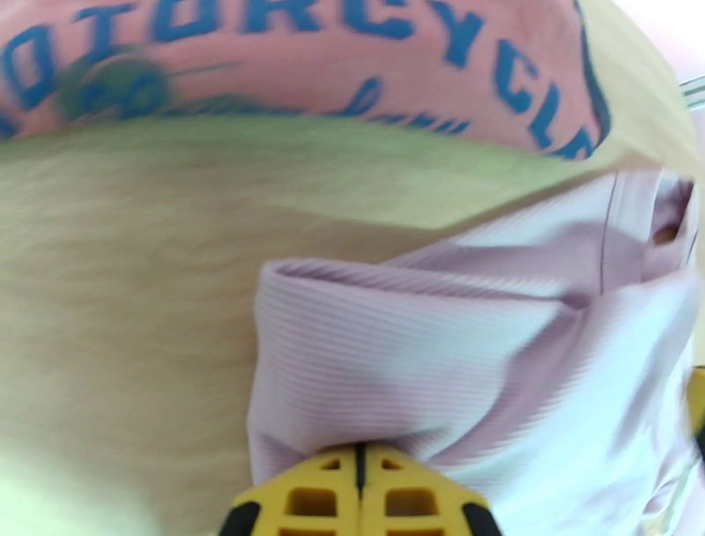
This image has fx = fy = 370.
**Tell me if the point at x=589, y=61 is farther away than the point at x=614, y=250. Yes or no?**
No

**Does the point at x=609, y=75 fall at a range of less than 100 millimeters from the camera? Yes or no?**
No

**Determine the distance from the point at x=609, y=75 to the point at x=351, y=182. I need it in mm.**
214 millimeters

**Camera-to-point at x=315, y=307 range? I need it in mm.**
84 millimeters

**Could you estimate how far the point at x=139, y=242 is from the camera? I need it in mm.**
79 millimeters

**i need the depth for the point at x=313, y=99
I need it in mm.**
79 millimeters

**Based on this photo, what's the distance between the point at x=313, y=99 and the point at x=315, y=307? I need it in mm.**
49 millimeters

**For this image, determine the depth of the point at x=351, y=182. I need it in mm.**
100 millimeters

